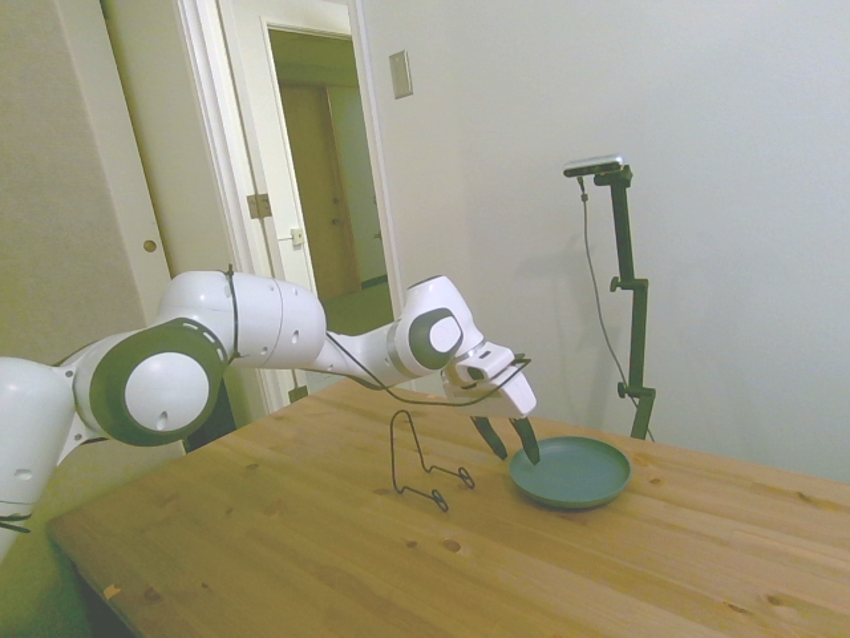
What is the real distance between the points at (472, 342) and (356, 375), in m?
0.19
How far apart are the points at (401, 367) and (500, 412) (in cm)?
18.8
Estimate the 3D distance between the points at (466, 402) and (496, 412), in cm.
7.3
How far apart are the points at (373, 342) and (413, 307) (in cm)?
8.2
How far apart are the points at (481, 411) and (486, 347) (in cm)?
11.8
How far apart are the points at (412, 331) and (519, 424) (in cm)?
24.2
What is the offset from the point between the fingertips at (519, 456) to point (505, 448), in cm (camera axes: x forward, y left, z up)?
3.6, 2.0, 0.5
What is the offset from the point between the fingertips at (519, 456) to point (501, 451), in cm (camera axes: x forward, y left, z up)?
3.1, 2.7, 0.1
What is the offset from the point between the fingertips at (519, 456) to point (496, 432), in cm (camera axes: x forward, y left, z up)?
3.1, 3.7, 3.4
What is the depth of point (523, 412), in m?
0.80
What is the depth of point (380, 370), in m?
0.80
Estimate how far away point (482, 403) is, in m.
0.87
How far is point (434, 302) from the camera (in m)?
0.81
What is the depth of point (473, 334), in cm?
84.1
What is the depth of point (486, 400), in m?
0.86
